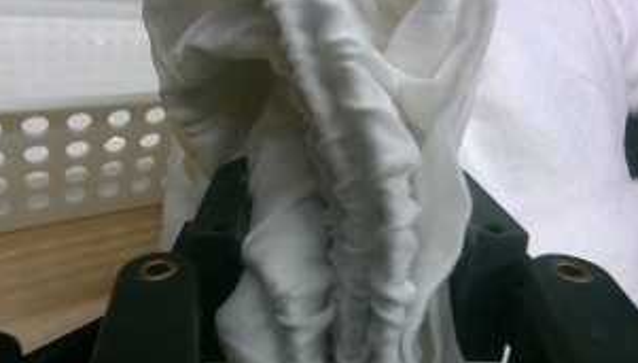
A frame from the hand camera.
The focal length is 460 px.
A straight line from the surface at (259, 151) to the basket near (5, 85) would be 23.8 centimetres long.
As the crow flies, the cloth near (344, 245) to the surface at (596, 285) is 3.8 centimetres.
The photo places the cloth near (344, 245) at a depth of 7.5 centimetres.
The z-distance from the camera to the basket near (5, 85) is 25.1 centimetres.
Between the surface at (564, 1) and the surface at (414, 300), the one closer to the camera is the surface at (414, 300).
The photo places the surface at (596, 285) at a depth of 7.0 centimetres.
